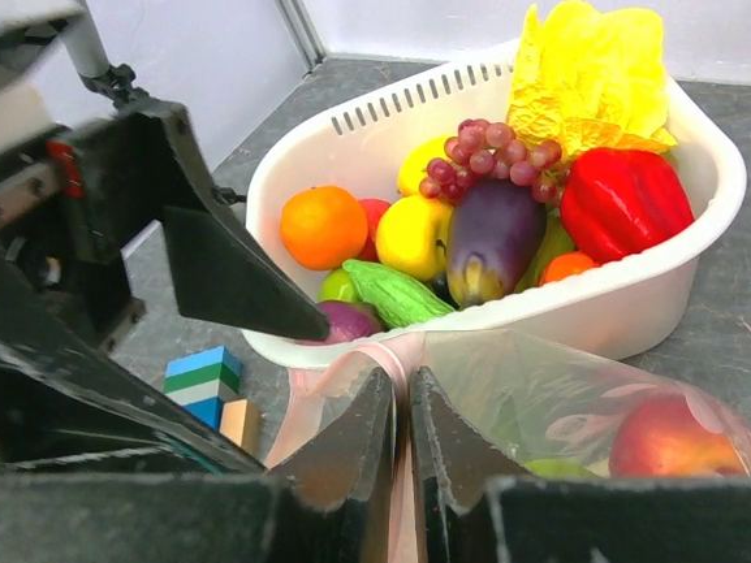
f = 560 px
[request] Which horizontal direction in the frame leads the red pepper to the eggplant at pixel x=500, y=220? Return JSON.
[reply] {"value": "left"}
[request] Would a 100 mm advance of the gripper leave its fingertips short of the spot where they're even with the red pepper? Return JSON.
[reply] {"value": true}
[request] If the gripper wants to steer clear of the white basket at pixel x=607, y=312, which way should it move laterally? Return JSON.
[reply] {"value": "left"}
[request] Would a 200 mm advance along the gripper axis leave the fingertips short of the level of the white basket at pixel x=607, y=312? Return JSON.
[reply] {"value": false}
[request] If the robot picked up the white basket at pixel x=607, y=312, which way would it have to carry it in the image to reach the red pepper, down or up? Return JSON.
[reply] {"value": "up"}
